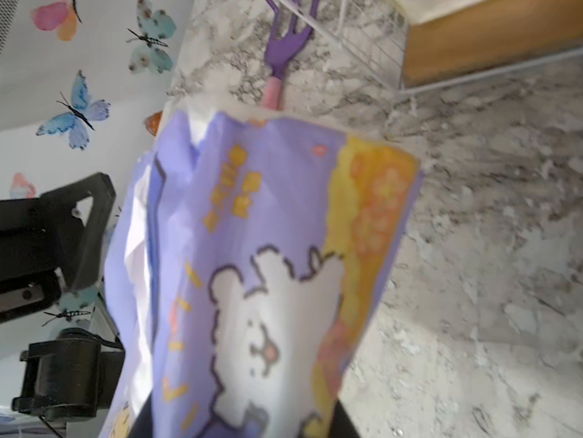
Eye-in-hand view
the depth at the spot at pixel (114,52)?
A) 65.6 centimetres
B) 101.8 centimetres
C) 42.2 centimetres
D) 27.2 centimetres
A
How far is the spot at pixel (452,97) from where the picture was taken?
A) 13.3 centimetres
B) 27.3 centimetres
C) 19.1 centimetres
B
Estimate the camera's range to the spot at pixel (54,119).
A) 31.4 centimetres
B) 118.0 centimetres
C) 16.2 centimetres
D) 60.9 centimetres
D
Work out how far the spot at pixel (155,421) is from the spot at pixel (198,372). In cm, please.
1.1 centimetres
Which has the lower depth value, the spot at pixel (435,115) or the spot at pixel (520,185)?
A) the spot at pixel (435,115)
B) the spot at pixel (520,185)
B
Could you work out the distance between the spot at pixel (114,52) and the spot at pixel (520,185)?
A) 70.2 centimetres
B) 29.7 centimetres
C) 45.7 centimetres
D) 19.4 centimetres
A
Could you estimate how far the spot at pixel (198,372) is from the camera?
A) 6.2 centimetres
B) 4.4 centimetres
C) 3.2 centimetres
A
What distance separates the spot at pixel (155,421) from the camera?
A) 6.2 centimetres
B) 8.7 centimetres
A
